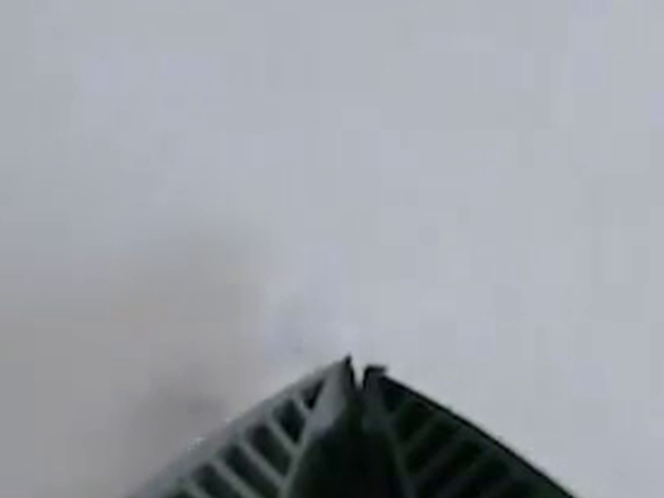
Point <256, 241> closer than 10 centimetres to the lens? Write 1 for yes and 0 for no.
0
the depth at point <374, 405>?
12 centimetres.
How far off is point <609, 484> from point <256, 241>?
6 centimetres.
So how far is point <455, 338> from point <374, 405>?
4 centimetres.
